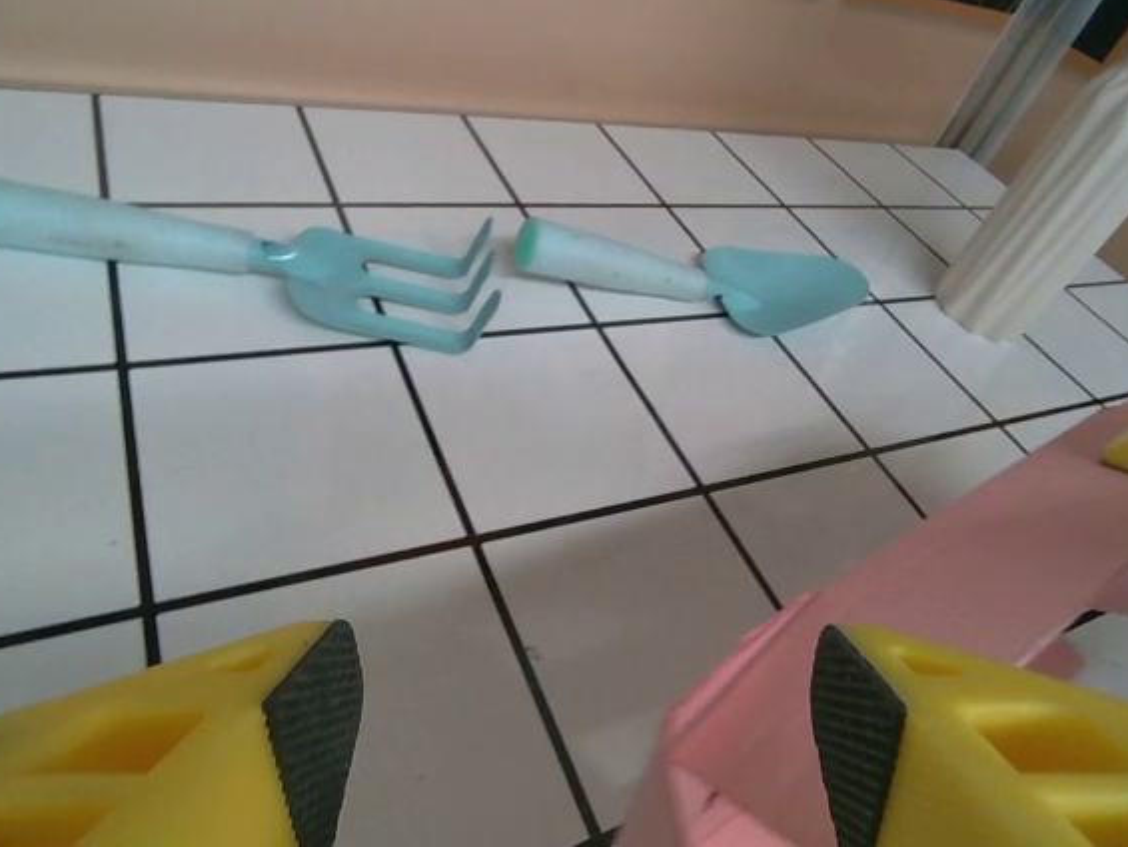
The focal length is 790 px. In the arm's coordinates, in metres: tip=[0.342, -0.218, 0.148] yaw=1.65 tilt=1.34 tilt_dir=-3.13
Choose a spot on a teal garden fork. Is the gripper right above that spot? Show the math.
Teal garden fork: pixel (342, 270)
Spot straight below the gripper: below the image
Gap right in the image ≈ -0.071 m
Gap up in the image ≈ 0.240 m
Image right, in the arm's axes = (cos(yaw), sin(yaw)) = (cos(1.65), sin(1.65)) = (-0.079, 0.997)
Image up, in the arm's axes = (-sin(yaw), cos(yaw)) = (-0.997, -0.079)
Move = gap right × image right + gap up × image up = -0.071 × (-0.079, 0.997) + 0.240 × (-0.997, -0.079) = (-0.234, -0.090) m
Target = tip + move = (0.342, -0.218) + (-0.234, -0.090) = (0.108, -0.308) m
Length of the move = √((-0.234)² + (-0.090)²) = 0.251 m
Lined up (within 0.02 m)? 0.251 ≥ 0.02, so no
